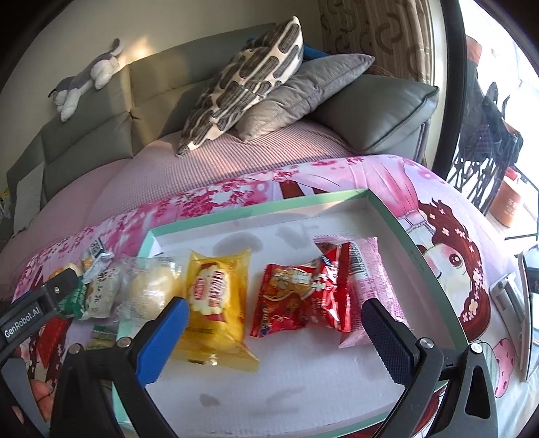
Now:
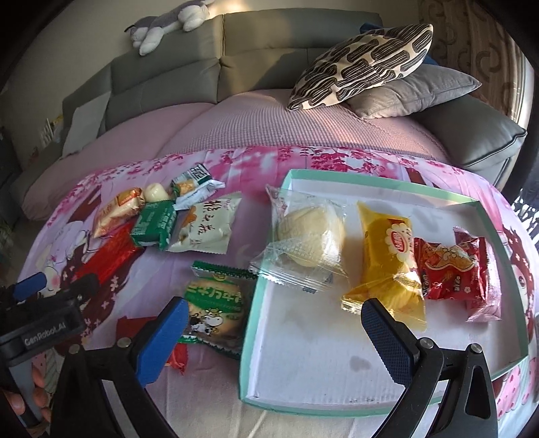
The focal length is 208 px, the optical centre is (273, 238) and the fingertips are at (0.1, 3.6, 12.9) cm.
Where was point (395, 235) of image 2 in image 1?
[200, 282]
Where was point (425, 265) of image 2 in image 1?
[265, 298]
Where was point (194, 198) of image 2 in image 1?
[95, 271]
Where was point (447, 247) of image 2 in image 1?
[280, 275]
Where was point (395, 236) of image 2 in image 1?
[199, 283]
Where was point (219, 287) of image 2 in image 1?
[102, 344]
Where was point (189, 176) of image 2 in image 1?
[90, 252]
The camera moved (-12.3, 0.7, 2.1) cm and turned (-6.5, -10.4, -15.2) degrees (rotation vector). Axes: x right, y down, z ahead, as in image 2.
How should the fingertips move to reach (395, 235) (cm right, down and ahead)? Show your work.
Same point in image 1: (200, 282)
Lens distortion: too large to triangulate
Depth: about 13.5 cm
Right of the camera: about 9.1 cm
Down from the camera: about -0.2 cm
From the fingertips = (right, down, depth) - fingertips = (9.1, -0.2, 13.5) - (0.1, 3.6, 12.9) = (9.0, -3.8, 0.6) cm
Between the fingers? no
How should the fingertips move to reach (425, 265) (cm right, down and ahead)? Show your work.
Same point in image 1: (265, 298)
Lens distortion: too large to triangulate
Depth: about 14.8 cm
Right of the camera: about 13.7 cm
Down from the camera: about 2.5 cm
From the fingertips = (right, down, depth) - fingertips = (13.7, 2.5, 14.8) - (0.1, 3.6, 12.9) = (13.6, -1.1, 1.9) cm
Between the fingers? no
